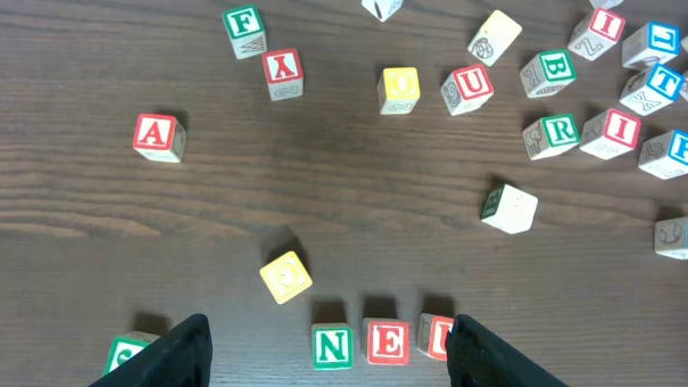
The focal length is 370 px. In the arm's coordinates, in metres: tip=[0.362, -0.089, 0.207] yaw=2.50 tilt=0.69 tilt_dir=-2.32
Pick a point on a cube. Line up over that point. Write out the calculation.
Cube: pixel (160, 136)
Spot straight below the gripper: (302, 306)
Gap right in the picture ≈ -0.117 m
Gap up in the picture ≈ 0.133 m
Picture right, in the arm's axes = (cos(yaw), sin(yaw)) = (cos(2.50), sin(2.50)) = (-0.801, 0.598)
Picture up, in the arm's axes = (-sin(yaw), cos(yaw)) = (-0.598, -0.801)
Move = gap right · picture right + gap up · picture up = -0.117 · (-0.801, 0.598) + 0.133 · (-0.598, -0.801) = (0.014, -0.176) m
New position = tip + move = (0.362, -0.089) + (0.014, -0.176) = (0.376, -0.265) m
Length of the move = √(0.014² + (-0.176)²) = 0.177 m
Lined up already (within 0.02 m)? 0.177 ≥ 0.02, so no
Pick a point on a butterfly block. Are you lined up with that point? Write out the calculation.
Butterfly block: pixel (611, 131)
Spot straight below the gripper: (302, 306)
Gap right in the picture ≈ 0.266 m
Gap up in the picture ≈ 0.150 m
Picture right, in the arm's axes = (cos(yaw), sin(yaw)) = (cos(2.50), sin(2.50)) = (-0.801, 0.598)
Picture up, in the arm's axes = (-sin(yaw), cos(yaw)) = (-0.598, -0.801)
Move = gap right · picture right + gap up · picture up = 0.266 · (-0.801, 0.598) + 0.150 · (-0.598, -0.801) = (-0.303, 0.039) m
New position = tip + move = (0.362, -0.089) + (-0.303, 0.039) = (0.059, -0.050) m
Length of the move = √((-0.303)² + 0.039²) = 0.305 m
Lined up (within 0.02 m)? 0.305 ≥ 0.02, so no
